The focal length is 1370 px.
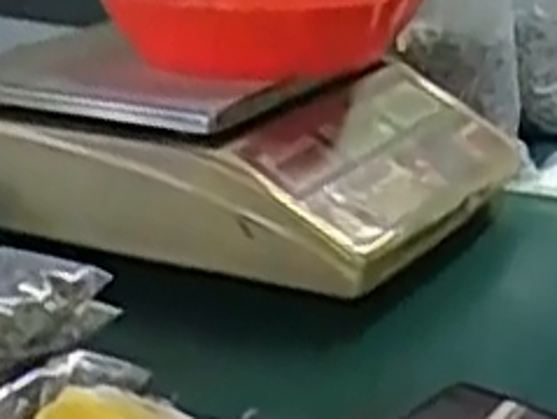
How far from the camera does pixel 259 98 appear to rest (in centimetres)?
79.9

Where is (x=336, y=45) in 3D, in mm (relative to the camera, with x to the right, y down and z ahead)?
(36, -101, 842)

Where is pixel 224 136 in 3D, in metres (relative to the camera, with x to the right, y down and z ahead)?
(-0.029, -0.040, 0.753)

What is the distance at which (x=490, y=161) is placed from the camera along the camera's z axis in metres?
0.902

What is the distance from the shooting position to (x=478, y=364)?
0.959m

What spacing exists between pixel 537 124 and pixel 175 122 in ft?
1.308

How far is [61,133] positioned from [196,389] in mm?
183

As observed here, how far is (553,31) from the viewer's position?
105.9 cm

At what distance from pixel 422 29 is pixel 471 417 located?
0.408m

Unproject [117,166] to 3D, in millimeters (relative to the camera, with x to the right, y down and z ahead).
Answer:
(-92, -25, 779)

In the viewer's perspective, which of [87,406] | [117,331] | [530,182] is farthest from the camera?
[530,182]

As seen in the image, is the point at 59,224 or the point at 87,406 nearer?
the point at 87,406

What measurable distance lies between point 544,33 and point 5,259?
1.994 feet

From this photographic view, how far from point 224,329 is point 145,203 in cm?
9.9

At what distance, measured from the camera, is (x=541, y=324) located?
94.2 cm

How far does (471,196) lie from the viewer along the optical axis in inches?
33.13

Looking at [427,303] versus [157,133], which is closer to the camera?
[157,133]

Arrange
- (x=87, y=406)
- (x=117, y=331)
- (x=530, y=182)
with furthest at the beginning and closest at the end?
(x=530, y=182) > (x=117, y=331) > (x=87, y=406)

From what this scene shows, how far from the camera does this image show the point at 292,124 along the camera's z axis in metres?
0.806

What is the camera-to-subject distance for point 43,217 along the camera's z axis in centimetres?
81.6

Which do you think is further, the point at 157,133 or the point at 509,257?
the point at 509,257

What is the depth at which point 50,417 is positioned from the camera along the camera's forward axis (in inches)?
20.24

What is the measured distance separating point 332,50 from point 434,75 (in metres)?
0.134
